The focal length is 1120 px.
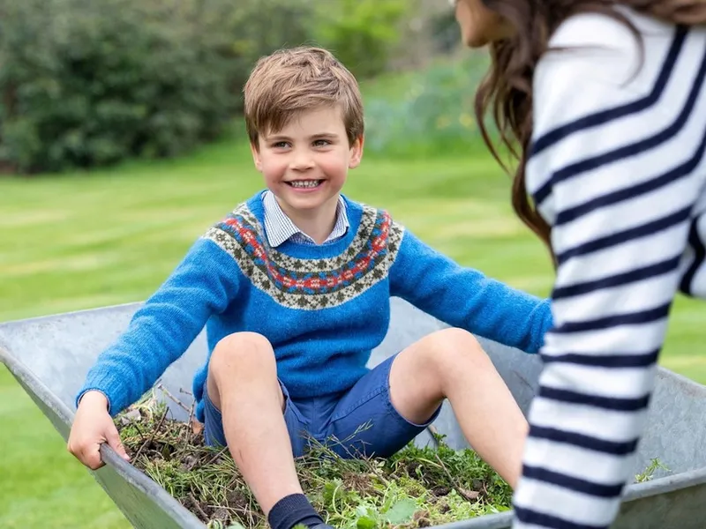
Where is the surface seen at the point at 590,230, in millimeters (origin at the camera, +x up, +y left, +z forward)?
(36, -249, 1172)

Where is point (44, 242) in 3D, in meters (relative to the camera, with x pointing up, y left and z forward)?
(0.13, 1.82, 6.62)

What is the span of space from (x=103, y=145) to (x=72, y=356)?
26.4 ft

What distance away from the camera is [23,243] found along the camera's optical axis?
21.6ft

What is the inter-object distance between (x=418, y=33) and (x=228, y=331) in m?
12.5

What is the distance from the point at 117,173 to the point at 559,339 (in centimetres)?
925

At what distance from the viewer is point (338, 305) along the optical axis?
2236 millimetres

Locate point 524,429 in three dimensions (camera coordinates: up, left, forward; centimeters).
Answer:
(-28, -29, 188)

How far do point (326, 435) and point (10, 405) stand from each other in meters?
1.95

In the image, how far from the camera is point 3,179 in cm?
1009

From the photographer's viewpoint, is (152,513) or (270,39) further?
(270,39)

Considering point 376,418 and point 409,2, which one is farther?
point 409,2

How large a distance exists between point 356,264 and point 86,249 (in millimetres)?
4300

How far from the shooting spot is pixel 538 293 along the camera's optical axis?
477 centimetres

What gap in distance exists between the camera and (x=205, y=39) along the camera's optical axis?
11523mm

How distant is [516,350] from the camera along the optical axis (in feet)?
8.20

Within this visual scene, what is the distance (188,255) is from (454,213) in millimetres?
4734

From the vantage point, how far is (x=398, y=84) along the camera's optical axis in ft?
41.0

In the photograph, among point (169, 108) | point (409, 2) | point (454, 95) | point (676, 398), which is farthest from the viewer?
point (409, 2)

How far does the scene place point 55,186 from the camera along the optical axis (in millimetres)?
9305

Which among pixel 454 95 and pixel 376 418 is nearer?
pixel 376 418

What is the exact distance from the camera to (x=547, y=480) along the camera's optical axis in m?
1.21

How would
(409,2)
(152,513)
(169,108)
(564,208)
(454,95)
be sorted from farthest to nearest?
1. (409,2)
2. (169,108)
3. (454,95)
4. (152,513)
5. (564,208)
